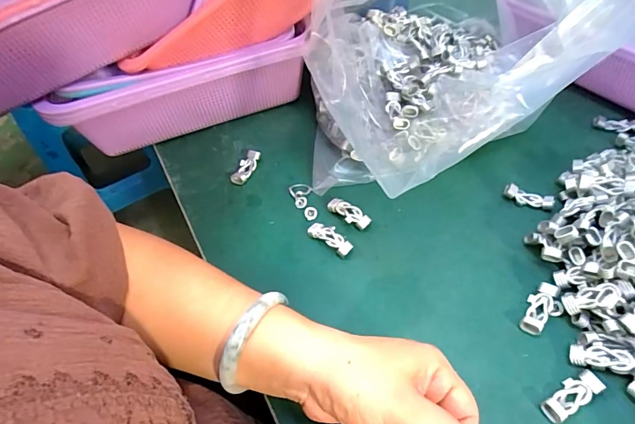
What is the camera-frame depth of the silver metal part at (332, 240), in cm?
37.4
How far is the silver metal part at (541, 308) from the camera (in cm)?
31.6
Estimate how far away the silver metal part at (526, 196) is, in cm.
38.9
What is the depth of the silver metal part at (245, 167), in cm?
44.2
